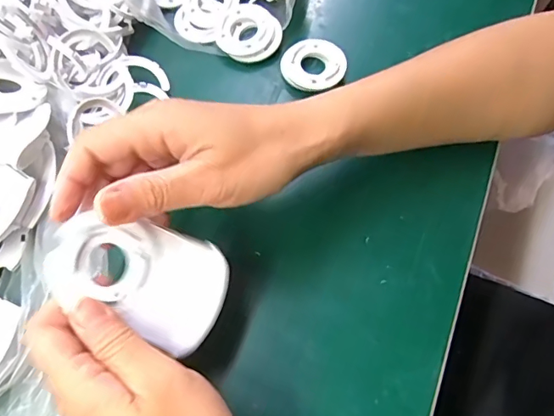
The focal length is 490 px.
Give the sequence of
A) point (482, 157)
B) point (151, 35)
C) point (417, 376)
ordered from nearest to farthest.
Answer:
point (417, 376), point (482, 157), point (151, 35)

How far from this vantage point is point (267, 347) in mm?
286

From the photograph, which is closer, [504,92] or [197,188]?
[197,188]

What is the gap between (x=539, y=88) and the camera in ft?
0.997

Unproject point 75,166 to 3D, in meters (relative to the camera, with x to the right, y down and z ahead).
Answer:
(-0.099, -0.020, 0.234)

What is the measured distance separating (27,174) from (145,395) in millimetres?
175

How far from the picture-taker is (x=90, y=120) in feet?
1.103

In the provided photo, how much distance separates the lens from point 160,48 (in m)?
0.373

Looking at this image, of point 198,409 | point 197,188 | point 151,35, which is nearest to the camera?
point 198,409

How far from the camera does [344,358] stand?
0.931 ft

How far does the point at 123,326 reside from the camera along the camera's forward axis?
221 millimetres

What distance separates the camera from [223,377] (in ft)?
0.922

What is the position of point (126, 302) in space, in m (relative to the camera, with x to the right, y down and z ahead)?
(-0.074, 0.047, 0.236)

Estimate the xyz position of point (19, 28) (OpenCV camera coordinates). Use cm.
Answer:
(-17.3, -12.1, 31.8)

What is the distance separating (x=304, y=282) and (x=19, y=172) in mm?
188

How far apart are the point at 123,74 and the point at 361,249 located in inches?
8.19

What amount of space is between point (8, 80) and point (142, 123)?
0.511ft

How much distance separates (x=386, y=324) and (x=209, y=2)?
0.283 metres

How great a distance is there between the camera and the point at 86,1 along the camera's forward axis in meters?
0.354

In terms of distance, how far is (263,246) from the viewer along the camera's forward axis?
31.2 cm

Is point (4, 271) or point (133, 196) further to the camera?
point (4, 271)

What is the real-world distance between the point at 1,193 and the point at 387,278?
0.793ft

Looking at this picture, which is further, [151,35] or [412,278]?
[151,35]
